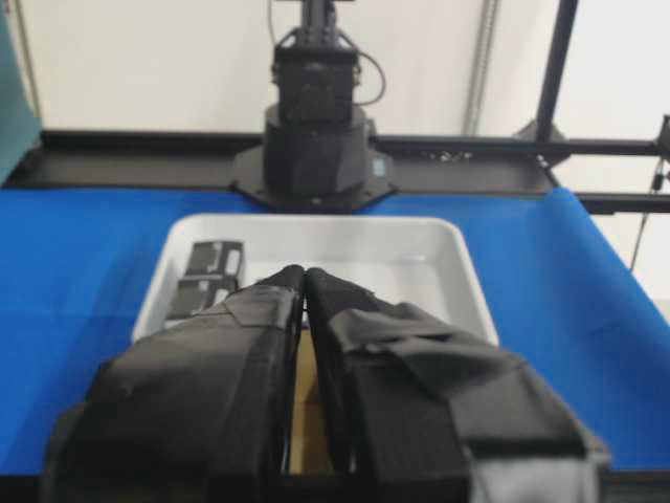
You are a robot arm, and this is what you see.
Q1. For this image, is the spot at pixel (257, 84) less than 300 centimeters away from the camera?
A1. yes

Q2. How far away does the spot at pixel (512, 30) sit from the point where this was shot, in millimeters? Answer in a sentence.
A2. From where the picture was taken, the spot at pixel (512, 30) is about 1219 millimeters away.

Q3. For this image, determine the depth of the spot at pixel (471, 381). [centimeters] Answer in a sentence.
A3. Measured from the camera, the spot at pixel (471, 381) is 6.5 centimeters away.

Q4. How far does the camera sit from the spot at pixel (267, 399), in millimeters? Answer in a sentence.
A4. From where the picture was taken, the spot at pixel (267, 399) is about 65 millimeters away.

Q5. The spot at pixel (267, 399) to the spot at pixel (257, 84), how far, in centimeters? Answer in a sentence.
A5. The vector from the spot at pixel (267, 399) to the spot at pixel (257, 84) has a length of 123.9 centimeters.

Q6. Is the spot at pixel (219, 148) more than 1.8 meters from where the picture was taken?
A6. no

